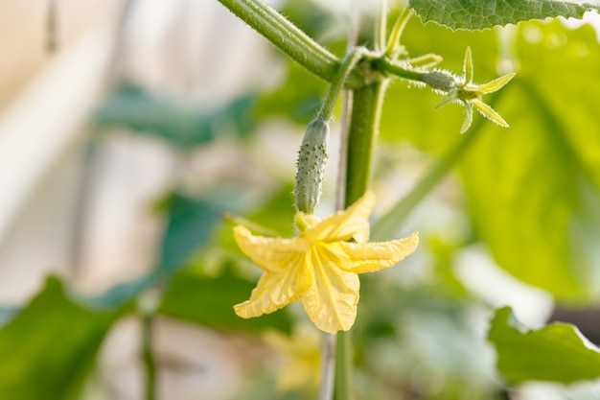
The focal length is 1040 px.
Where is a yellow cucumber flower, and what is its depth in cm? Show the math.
Pixel: (318, 265)
Endpoints: (234, 307), (416, 234)
Size in pixels = √((416 - 234)² + (307 - 234)²) = 196 px
Real size ≈ 4.6 cm
Distance from the camera = focal length × real size / size in pixels = 1040 × 4.6 / 196 = 24.4 cm
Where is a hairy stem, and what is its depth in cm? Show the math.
Pixel: (362, 138)
Endpoints: (350, 204), (373, 83)
Size in pixels = √((373 - 350)² + (204 - 83)²) = 123 px
Real size ≈ 3.5 cm
Distance from the camera = focal length × real size / size in pixels = 1040 × 3.5 / 123 = 29.6 cm
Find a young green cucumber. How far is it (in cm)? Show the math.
Pixel: (311, 166)
Endpoints: (305, 213), (318, 118)
Size in pixels = √((318 - 305)² + (213 - 118)²) = 96 px
Real size ≈ 2.3 cm
Distance from the camera = focal length × real size / size in pixels = 1040 × 2.3 / 96 = 24.9 cm
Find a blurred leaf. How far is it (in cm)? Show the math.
Pixel: (173, 116)
Endpoints: (98, 110), (253, 124)
Size in pixels = √((253 - 98)² + (124 - 110)²) = 156 px
Real size ≈ 9.4 cm
Distance from the camera = focal length × real size / size in pixels = 1040 × 9.4 / 156 = 62.7 cm
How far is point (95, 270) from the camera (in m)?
0.867
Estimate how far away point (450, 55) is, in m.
0.429
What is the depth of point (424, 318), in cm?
58.3
